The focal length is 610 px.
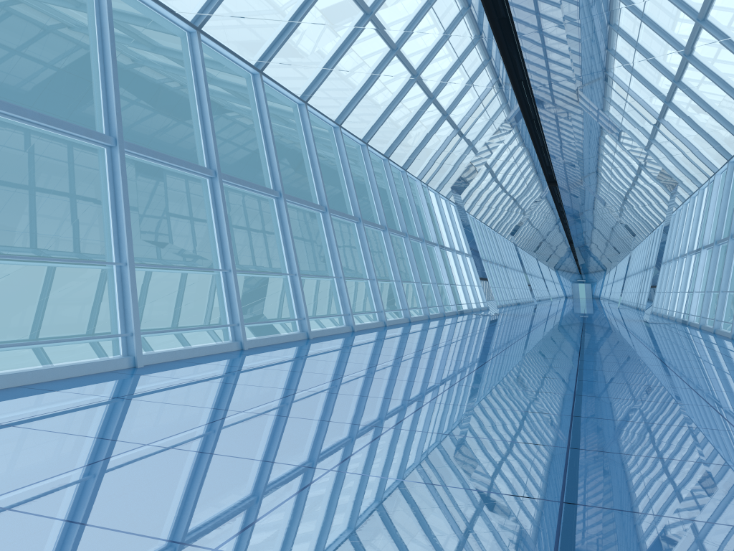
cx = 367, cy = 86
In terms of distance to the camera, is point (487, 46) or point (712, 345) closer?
point (487, 46)

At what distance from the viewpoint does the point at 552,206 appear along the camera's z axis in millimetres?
20950

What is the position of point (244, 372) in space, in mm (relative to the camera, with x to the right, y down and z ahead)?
(-1138, 2666, 5652)

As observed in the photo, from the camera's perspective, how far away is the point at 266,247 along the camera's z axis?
34390mm

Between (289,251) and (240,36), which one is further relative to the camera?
(289,251)

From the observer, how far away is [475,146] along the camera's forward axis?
13.5m

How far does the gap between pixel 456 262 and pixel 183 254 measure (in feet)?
78.3

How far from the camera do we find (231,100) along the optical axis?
43028 millimetres

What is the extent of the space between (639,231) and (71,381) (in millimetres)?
35782

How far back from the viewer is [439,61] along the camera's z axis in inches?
325

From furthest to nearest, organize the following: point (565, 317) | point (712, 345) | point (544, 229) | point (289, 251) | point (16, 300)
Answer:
point (16, 300)
point (544, 229)
point (565, 317)
point (712, 345)
point (289, 251)

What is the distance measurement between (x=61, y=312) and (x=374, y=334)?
40674mm

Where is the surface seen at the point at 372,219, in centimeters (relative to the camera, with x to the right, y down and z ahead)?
(28, 707, 3211)

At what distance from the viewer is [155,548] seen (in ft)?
6.26

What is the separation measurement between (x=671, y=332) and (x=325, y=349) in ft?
32.9

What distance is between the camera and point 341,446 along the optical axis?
3183 mm

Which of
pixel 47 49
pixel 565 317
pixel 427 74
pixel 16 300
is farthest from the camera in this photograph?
pixel 47 49

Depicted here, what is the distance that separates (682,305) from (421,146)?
411 inches

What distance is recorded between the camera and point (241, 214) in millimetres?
37071

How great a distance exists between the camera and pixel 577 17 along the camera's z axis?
6.71 meters

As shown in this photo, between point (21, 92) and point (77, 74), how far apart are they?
4.96m

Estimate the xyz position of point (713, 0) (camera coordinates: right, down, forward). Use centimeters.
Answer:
(391, -97, 684)

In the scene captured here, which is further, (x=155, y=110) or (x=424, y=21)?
(x=155, y=110)
